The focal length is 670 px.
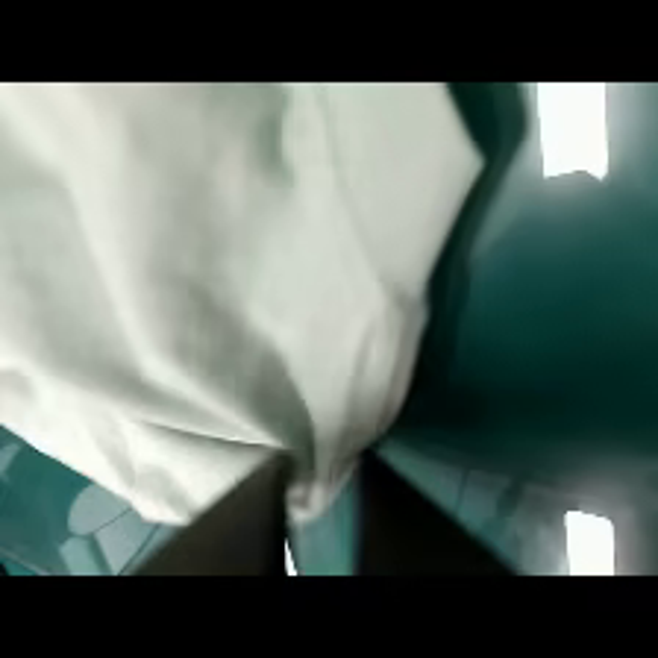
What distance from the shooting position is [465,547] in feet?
0.375

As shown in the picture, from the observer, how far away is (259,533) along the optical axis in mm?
119

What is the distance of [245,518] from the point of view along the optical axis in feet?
0.404

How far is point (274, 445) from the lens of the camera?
15.2 centimetres

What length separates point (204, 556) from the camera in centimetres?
10.8
